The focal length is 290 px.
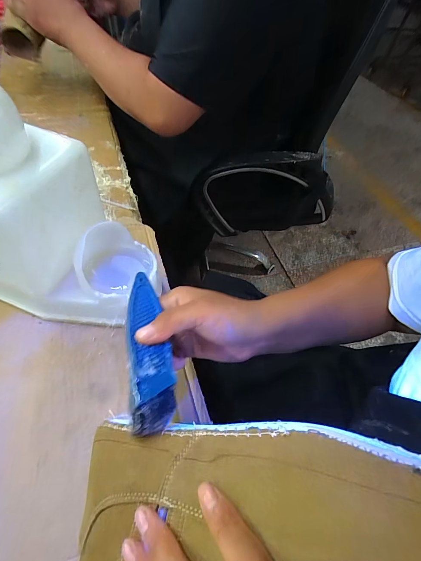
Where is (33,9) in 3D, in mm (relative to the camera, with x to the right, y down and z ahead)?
(-307, -469, 508)

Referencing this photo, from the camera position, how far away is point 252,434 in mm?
183

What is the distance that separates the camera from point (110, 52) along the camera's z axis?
0.51 m

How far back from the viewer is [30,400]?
297 millimetres

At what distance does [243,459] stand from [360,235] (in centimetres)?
166.8

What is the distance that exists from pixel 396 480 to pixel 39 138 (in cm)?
37.2

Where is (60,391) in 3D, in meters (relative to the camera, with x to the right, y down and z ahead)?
(-0.156, 0.116, 0.306)

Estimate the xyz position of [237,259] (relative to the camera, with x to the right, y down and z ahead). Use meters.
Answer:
(0.127, -0.101, 1.373)

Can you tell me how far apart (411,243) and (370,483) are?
5.947 ft

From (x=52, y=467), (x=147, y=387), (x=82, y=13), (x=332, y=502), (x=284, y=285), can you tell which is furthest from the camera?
(x=284, y=285)

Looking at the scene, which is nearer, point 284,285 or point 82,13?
point 82,13

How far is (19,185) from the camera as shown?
0.24 m

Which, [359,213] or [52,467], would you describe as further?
[359,213]

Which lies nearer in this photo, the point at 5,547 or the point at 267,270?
the point at 5,547

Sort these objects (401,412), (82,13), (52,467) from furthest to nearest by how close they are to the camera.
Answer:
(82,13), (52,467), (401,412)

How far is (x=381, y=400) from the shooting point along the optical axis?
0.27m

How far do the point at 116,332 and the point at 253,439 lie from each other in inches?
8.59

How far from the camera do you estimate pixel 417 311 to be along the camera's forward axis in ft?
1.00

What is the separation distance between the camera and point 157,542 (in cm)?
17.0

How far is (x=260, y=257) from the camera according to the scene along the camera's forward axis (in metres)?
1.28

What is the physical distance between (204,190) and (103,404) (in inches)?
21.71

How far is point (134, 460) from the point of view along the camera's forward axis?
0.20m

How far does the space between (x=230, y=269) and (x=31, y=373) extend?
1.11 metres
